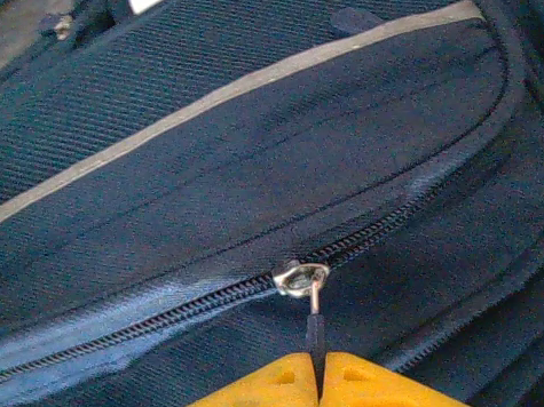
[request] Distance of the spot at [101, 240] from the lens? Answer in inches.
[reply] 5.3 in
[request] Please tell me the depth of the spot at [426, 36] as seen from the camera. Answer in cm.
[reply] 14.4 cm
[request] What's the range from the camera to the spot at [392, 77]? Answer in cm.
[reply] 14.2 cm
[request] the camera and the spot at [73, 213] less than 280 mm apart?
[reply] Yes
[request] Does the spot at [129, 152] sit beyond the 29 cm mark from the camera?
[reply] No
